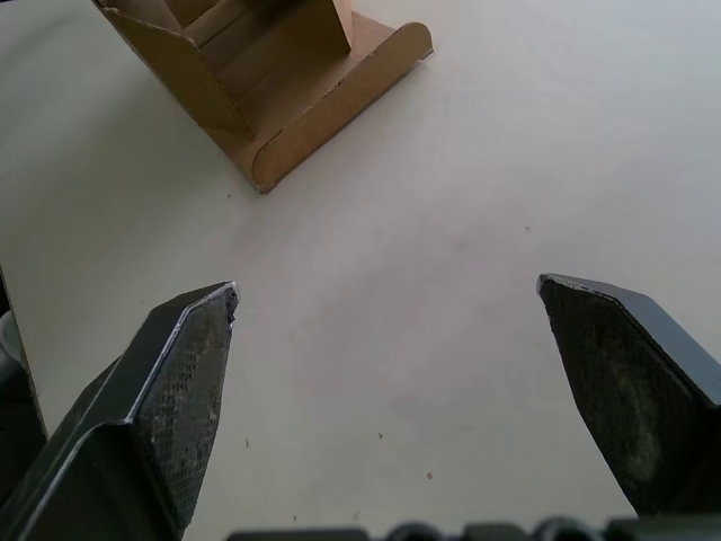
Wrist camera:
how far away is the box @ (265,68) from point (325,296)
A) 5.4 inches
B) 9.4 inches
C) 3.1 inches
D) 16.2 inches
A
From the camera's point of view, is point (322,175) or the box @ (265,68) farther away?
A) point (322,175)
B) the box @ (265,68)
B
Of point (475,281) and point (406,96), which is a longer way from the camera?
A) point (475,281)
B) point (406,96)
B
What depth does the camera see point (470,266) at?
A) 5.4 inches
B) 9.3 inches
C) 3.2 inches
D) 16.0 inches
A
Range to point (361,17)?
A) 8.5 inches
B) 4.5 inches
A
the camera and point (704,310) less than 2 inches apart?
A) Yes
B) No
B
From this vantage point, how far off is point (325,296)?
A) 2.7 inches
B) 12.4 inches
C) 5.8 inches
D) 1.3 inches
C
